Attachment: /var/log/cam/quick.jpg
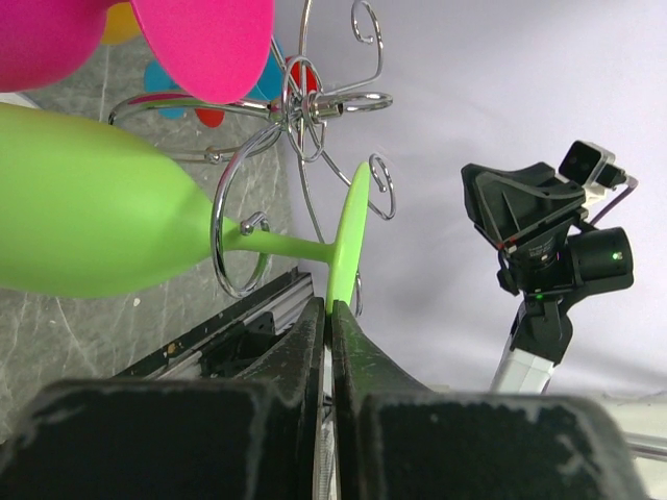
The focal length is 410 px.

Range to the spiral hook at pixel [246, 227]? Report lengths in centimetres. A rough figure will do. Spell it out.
sixteen centimetres
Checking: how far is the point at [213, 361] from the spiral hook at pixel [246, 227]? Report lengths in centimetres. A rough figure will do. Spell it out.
fifty-two centimetres
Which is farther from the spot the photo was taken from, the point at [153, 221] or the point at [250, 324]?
the point at [250, 324]
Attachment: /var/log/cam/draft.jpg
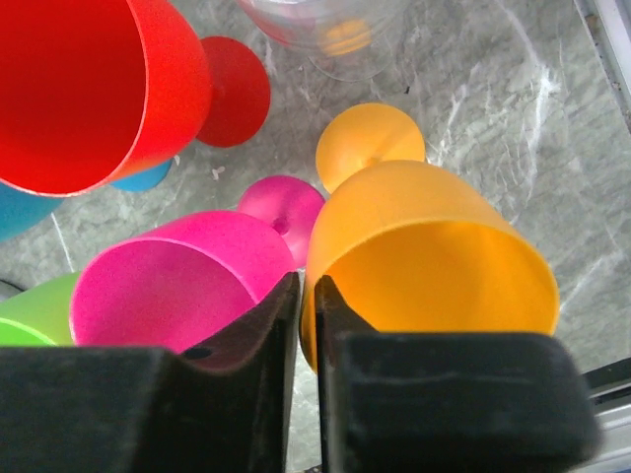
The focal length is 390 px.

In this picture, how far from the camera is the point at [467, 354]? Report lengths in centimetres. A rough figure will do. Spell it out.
three centimetres
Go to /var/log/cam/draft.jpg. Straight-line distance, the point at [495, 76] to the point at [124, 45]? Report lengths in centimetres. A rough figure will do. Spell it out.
twenty-two centimetres
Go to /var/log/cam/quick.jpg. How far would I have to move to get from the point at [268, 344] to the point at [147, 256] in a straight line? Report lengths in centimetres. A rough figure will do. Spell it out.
fifty-three centimetres
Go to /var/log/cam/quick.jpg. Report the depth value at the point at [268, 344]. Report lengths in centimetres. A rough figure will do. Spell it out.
sixty-six centimetres
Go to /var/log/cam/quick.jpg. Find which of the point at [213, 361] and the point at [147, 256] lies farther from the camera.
the point at [213, 361]
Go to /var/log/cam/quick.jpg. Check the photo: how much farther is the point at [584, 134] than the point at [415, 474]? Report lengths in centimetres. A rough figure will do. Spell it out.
sixty-five centimetres
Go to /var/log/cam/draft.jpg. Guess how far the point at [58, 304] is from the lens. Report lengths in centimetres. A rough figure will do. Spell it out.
seventeen centimetres
